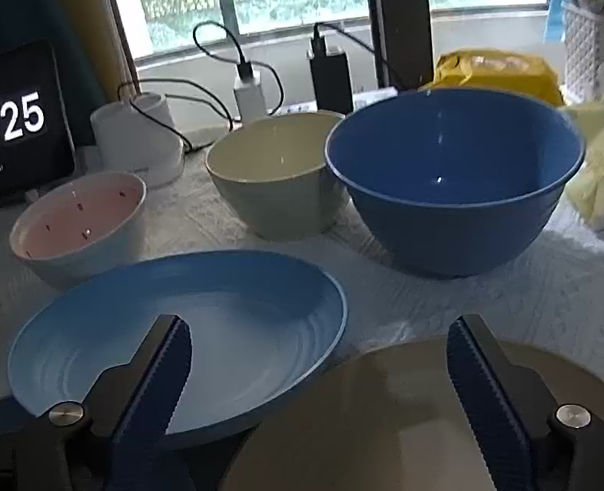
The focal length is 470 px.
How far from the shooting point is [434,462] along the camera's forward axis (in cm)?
20.1

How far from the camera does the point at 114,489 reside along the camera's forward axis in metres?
0.07

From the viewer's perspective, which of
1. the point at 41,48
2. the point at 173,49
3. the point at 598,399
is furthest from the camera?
the point at 173,49

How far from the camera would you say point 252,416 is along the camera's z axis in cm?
18.4

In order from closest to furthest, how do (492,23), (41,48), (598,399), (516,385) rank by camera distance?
(516,385), (598,399), (41,48), (492,23)

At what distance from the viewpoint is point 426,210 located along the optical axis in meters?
0.23

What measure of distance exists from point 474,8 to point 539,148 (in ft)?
6.46

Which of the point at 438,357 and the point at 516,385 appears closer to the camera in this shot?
the point at 516,385

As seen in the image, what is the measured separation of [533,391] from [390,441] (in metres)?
0.15

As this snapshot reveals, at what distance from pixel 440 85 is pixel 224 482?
15.33 inches

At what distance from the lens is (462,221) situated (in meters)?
0.23

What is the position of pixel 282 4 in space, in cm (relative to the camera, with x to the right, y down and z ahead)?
(-9.1, -102.9, 184.9)

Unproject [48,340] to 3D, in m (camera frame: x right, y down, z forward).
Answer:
(-0.156, 0.062, 0.258)

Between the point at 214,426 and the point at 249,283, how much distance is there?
5.72 inches

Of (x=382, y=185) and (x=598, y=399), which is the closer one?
(x=598, y=399)

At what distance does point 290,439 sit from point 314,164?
0.25 meters

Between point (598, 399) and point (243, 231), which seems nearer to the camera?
point (598, 399)

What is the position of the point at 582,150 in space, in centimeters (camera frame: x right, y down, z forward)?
(16.4, -5.2, 23.7)

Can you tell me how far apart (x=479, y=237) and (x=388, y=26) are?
42.2 cm

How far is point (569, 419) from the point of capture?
7.1cm

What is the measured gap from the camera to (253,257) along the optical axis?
315mm

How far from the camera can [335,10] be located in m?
1.88

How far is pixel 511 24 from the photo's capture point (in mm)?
1758
